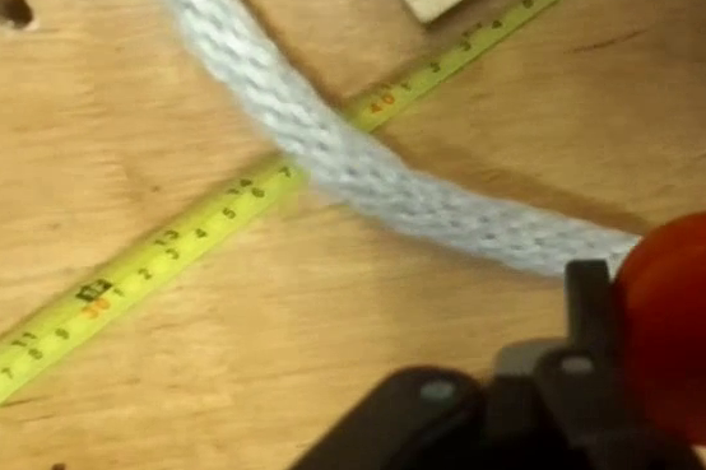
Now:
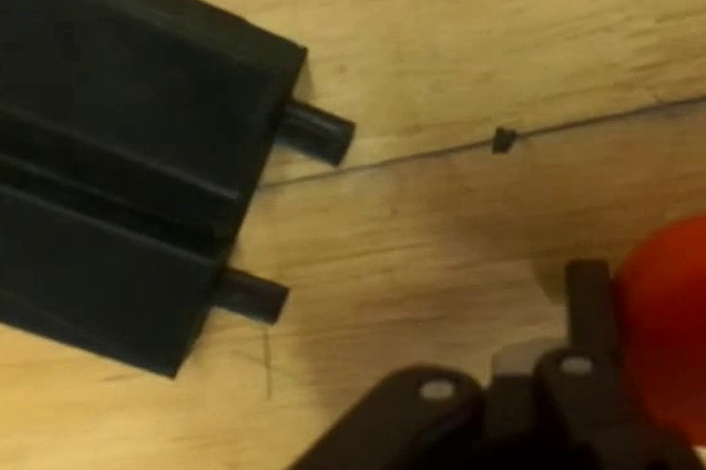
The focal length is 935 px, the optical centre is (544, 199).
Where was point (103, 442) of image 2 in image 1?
out of view
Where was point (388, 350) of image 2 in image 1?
out of view
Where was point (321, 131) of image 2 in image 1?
out of view
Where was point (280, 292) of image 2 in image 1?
out of view
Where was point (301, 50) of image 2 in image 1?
out of view
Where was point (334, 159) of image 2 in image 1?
out of view
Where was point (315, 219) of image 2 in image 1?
out of view
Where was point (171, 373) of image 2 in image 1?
out of view
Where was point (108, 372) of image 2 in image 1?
out of view
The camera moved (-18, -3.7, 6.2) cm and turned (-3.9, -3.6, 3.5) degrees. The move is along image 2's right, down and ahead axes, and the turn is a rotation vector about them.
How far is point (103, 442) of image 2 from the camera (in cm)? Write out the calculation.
Match in image 1: out of view, so can't triangulate
Estimated depth ≈ 18.9 cm
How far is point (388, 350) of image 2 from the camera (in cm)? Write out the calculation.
Match in image 1: out of view, so can't triangulate
Estimated depth ≈ 18.5 cm
